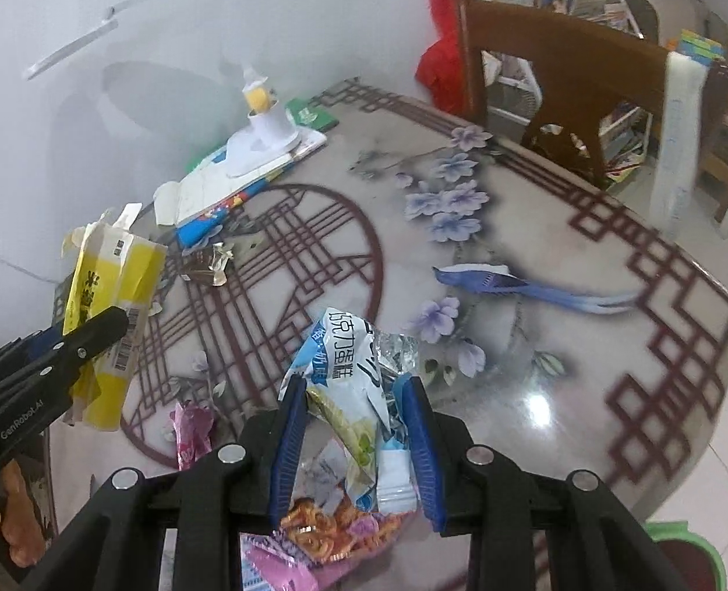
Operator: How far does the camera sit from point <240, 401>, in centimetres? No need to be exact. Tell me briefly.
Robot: By my estimate, point <240, 401> is 34 cm from the camera.
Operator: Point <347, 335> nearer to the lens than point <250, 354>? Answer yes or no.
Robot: yes
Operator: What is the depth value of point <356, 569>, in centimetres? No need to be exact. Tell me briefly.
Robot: The distance from the camera to point <356, 569> is 22 cm.
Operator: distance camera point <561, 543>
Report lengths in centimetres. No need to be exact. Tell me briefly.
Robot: Point <561, 543> lies at roughly 5 cm from the camera.
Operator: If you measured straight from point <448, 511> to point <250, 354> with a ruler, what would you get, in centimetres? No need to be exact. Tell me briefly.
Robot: Point <448, 511> and point <250, 354> sit about 34 cm from each other.
